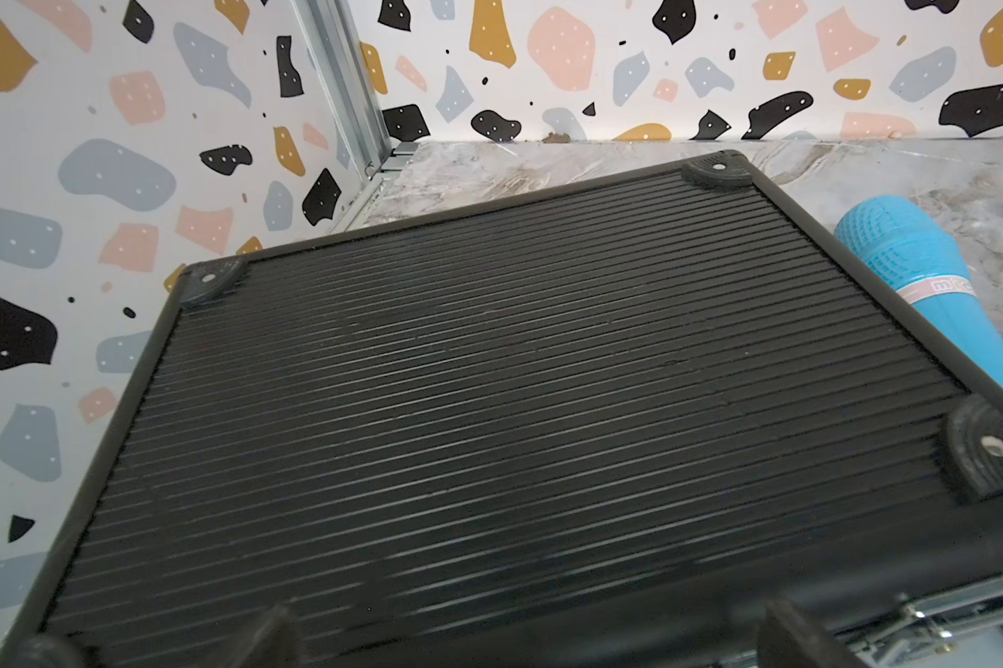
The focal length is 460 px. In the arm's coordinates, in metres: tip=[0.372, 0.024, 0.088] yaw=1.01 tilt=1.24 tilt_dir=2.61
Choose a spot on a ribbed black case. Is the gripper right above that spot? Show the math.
Ribbed black case: at (518, 398)
Where the gripper would land: (533, 645)
Offset right in the image ≈ -0.004 m
Offset up in the image ≈ 0.068 m
Image right, in the arm's axes = (cos(yaw), sin(yaw)) = (cos(1.01), sin(1.01)) = (0.532, 0.847)
Image up, in the arm's axes = (-sin(yaw), cos(yaw)) = (-0.847, 0.532)
Move = offset right × image right + offset up × image up = -0.004 × (0.532, 0.847) + 0.068 × (-0.847, 0.532) = (-0.060, 0.033) m
Target = tip + move = (0.372, 0.024) + (-0.060, 0.033) = (0.312, 0.057) m
Distance to move = √((-0.060)² + 0.033²) = 0.068 m
Lined up (within 0.02 m)? 0.068 ≥ 0.02, so no
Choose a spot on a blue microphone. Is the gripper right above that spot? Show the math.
Blue microphone: at (930, 277)
Where the gripper would land: (533, 645)
Offset right in the image ≈ 0.173 m
Offset up in the image ≈ 0.133 m
Image right, in the arm's axes = (cos(yaw), sin(yaw)) = (cos(1.01), sin(1.01)) = (0.532, 0.847)
Image up, in the arm's axes = (-sin(yaw), cos(yaw)) = (-0.847, 0.532)
Move = offset right × image right + offset up × image up = 0.173 × (0.532, 0.847) + 0.133 × (-0.847, 0.532) = (-0.021, 0.217) m
Target = tip + move = (0.372, 0.024) + (-0.021, 0.217) = (0.351, 0.241) m
Distance to move = √((-0.021)² + 0.217²) = 0.218 m
Lined up (within 0.02 m)? 0.218 ≥ 0.02, so no
